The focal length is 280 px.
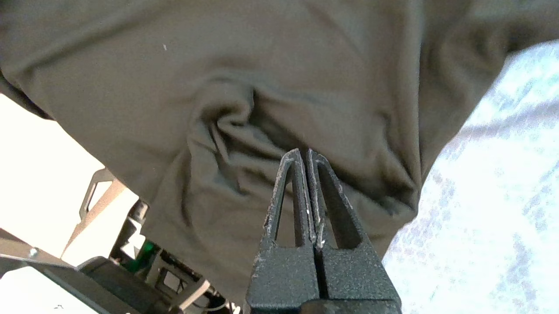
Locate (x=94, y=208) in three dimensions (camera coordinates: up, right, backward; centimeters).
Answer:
(-12.4, -46.3, -69.3)

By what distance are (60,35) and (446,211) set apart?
305 millimetres

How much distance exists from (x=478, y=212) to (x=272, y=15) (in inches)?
7.34

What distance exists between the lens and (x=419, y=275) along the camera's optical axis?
20.1 cm

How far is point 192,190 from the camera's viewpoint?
21.0cm

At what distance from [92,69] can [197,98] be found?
93 millimetres

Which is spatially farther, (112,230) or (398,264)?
(112,230)

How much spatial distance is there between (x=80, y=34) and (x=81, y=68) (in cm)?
2.6

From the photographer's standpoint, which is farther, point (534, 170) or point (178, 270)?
point (178, 270)

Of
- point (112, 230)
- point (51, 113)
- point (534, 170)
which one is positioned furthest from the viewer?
point (112, 230)

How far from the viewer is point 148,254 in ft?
2.384

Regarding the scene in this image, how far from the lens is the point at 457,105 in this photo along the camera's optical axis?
6.52 inches

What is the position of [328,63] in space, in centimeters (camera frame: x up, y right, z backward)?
(6.1, 3.1, -18.1)

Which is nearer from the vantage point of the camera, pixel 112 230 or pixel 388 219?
pixel 388 219

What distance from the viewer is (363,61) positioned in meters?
0.177

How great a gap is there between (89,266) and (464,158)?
0.504 metres

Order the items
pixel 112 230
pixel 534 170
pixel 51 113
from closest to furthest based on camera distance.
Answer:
pixel 534 170 < pixel 51 113 < pixel 112 230

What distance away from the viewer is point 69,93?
22.7 cm

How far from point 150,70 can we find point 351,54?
0.142 m

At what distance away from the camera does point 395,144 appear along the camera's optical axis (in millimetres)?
180

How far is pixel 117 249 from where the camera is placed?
71.7 centimetres

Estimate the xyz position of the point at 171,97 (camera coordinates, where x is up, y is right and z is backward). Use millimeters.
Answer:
(45, -80, -206)

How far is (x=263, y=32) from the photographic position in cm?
18.4
